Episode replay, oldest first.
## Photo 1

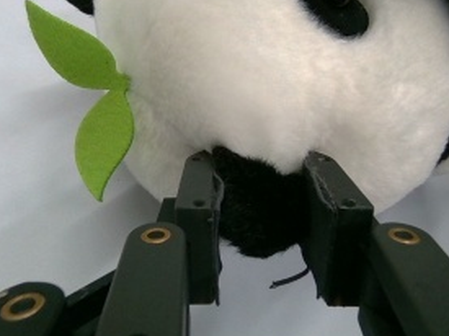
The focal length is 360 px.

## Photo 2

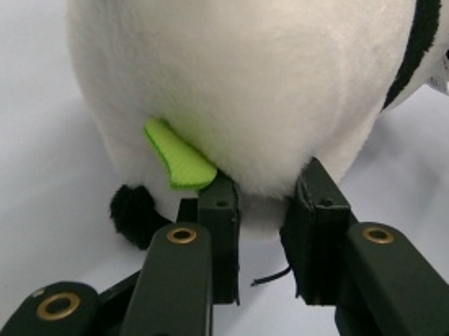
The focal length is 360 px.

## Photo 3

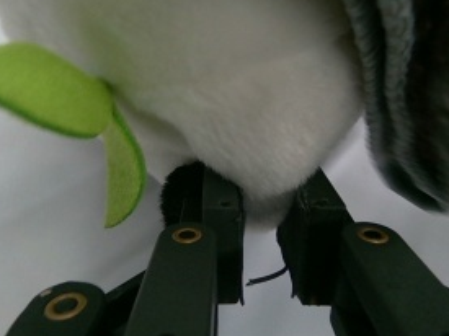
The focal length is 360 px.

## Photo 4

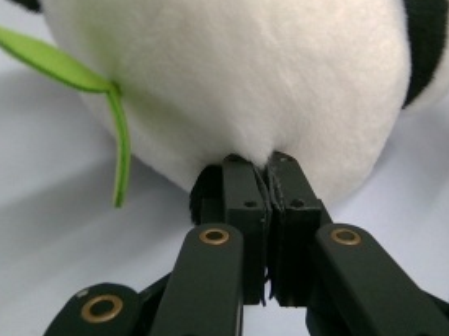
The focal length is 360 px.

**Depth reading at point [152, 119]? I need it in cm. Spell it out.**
Eleven centimetres.

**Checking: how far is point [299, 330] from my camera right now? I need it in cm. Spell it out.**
Sixteen centimetres.

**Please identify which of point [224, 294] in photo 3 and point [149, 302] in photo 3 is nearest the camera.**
Point [149, 302] in photo 3.

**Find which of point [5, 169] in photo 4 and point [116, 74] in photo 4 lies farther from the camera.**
Point [5, 169] in photo 4.

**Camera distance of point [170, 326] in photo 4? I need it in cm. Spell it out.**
Five centimetres.

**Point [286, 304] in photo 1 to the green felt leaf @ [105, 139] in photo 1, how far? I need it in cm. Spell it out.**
Ten centimetres.

